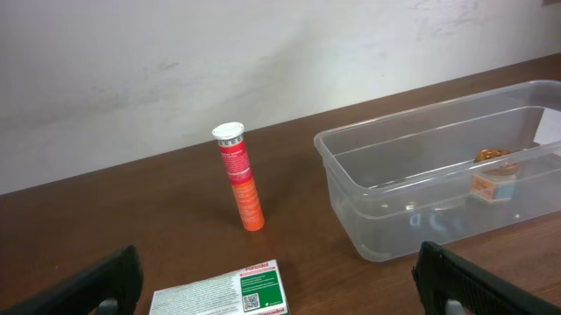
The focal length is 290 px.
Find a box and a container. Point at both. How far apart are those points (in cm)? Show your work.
Box: at (220, 293), depth ≈ 25.2 cm
Container: at (368, 206), depth ≈ 24.4 cm
Offset in the image plane ≈ 15.1 cm
Depth offset = 25.2 - 24.4 = 0.8 cm
Straight-line distance = sqrt(offset in the image plane^2 + depth offset^2) = sqrt(15.1^2 + 0.8^2) = 15.1 cm
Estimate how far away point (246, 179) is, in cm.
32.2
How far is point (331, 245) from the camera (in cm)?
31.8
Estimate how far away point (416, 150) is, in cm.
37.9
